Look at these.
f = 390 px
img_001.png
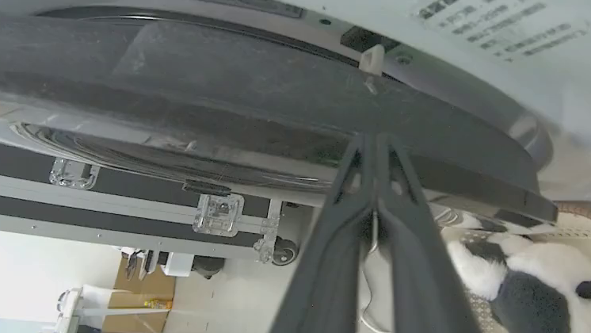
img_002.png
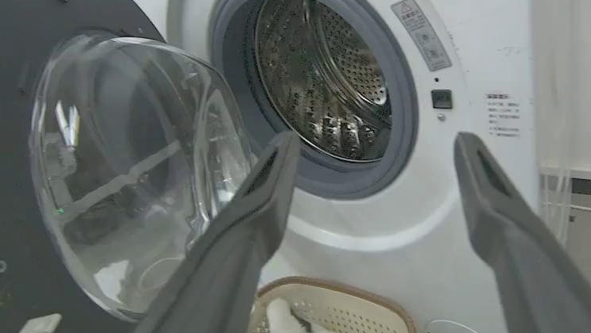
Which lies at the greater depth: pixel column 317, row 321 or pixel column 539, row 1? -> Pixel column 317, row 321 lies farther out.
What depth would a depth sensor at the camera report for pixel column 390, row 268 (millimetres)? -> The depth is 569 mm.
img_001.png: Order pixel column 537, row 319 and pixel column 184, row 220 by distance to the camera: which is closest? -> That's pixel column 537, row 319.
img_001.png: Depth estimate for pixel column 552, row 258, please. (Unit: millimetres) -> 440 mm from the camera.
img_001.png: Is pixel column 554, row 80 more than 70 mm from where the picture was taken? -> Yep.
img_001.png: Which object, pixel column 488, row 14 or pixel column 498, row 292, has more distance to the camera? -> My answer is pixel column 498, row 292.
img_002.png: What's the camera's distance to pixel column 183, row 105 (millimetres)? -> Depth: 476 mm.
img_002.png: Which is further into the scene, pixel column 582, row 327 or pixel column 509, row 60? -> pixel column 509, row 60
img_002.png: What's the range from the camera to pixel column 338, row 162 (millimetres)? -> About 621 mm from the camera.
